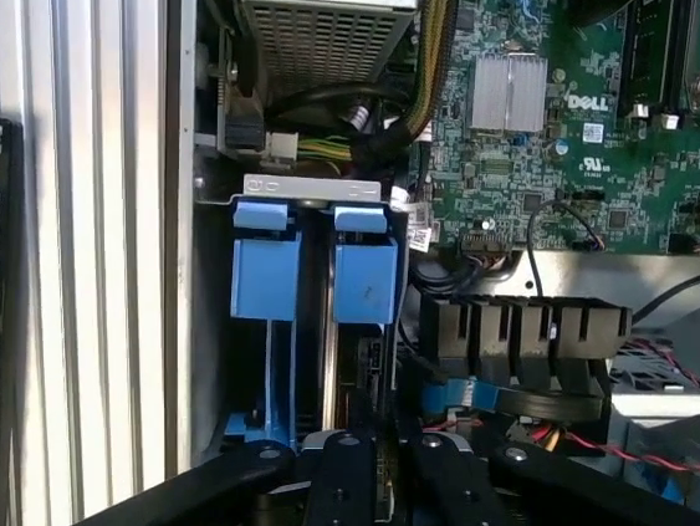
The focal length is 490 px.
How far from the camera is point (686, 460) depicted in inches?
7.86

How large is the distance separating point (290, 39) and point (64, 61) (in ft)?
0.653

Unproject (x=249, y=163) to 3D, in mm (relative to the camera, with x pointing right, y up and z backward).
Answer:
(-43, 42, -206)

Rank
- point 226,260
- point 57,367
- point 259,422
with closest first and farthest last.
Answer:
point 226,260
point 259,422
point 57,367

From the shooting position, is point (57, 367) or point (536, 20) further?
point (57, 367)

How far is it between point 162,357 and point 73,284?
74 millimetres

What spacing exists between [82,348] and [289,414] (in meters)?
0.188

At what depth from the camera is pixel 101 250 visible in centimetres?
31.2

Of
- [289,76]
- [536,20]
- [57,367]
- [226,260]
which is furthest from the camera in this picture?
[57,367]

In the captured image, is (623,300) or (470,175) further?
(623,300)

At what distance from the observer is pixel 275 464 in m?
0.097

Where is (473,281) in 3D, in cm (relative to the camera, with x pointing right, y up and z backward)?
(7.5, -1.1, -30.1)

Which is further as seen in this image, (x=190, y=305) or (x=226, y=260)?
(x=226, y=260)

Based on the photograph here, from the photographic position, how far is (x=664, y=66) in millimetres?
273

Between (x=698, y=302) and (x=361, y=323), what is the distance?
28.8 centimetres

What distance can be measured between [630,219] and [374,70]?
0.209m

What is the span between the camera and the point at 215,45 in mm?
164

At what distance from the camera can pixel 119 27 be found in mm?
294

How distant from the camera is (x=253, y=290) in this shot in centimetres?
16.0

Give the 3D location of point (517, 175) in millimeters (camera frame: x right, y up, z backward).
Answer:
(105, 54, -306)

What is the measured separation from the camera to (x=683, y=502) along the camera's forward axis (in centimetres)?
20.4

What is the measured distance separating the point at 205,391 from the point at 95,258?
6.85 inches

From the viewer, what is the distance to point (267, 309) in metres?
0.162
